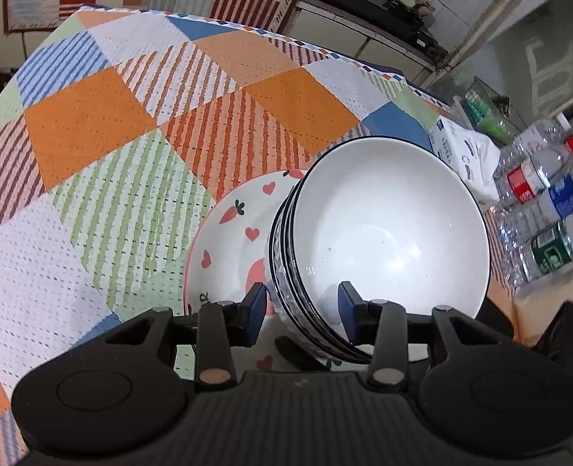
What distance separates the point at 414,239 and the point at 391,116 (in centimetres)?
32.2

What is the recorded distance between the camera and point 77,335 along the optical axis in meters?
0.162

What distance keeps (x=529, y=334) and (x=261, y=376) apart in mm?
428

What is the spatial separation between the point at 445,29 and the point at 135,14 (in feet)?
4.888

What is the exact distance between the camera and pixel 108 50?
274mm

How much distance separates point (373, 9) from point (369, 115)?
3.255 ft

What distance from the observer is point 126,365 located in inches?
2.39

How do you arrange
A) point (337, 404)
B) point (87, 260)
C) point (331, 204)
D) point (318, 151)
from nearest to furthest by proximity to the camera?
point (337, 404) → point (331, 204) → point (87, 260) → point (318, 151)

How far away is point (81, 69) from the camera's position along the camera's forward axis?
0.248 m

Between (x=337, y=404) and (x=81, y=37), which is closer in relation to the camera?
(x=337, y=404)

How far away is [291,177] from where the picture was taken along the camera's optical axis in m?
0.228

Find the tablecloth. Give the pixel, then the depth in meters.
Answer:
(97, 143), 0.226 meters

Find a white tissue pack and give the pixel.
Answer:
(463, 155)

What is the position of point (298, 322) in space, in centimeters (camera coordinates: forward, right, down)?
(13.6, 0.5, 4.2)

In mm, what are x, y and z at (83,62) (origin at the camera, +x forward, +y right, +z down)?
(253, -254, -205)

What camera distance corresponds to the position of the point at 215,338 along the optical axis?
0.257ft

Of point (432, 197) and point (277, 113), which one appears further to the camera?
point (277, 113)

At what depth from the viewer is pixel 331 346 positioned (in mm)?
126

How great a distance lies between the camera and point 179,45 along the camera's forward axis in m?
0.320
